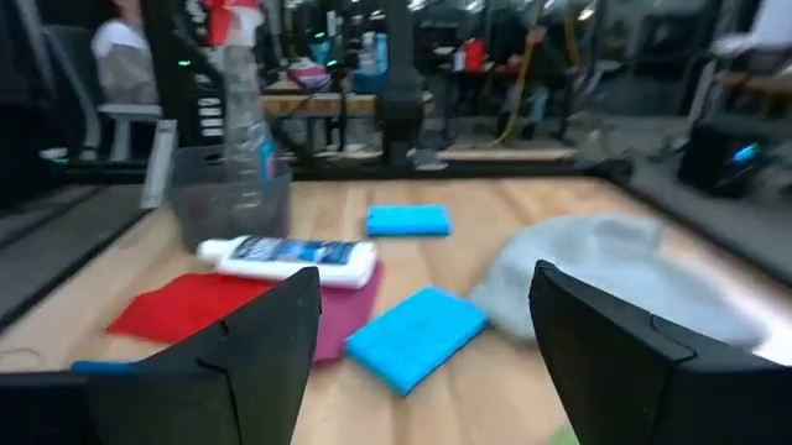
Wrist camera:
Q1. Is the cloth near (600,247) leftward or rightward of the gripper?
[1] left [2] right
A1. 2

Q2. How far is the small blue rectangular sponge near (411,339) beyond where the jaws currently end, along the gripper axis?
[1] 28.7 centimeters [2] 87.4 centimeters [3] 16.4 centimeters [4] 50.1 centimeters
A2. 3

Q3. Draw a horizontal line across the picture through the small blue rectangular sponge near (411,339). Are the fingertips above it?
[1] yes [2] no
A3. 1

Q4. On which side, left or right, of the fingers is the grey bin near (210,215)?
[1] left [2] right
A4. 1

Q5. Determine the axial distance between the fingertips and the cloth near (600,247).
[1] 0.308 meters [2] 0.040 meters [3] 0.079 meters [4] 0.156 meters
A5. 1

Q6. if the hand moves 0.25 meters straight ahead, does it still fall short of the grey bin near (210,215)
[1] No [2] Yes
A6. 2

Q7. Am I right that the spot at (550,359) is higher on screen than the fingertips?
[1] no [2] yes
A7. 1

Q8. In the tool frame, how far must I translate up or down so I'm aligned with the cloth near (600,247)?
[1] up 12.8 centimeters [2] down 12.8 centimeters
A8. 2

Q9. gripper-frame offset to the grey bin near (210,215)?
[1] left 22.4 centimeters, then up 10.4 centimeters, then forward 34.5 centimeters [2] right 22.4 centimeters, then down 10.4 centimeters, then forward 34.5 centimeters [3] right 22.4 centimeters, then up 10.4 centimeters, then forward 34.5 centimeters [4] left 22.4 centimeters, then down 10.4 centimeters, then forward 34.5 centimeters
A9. 4

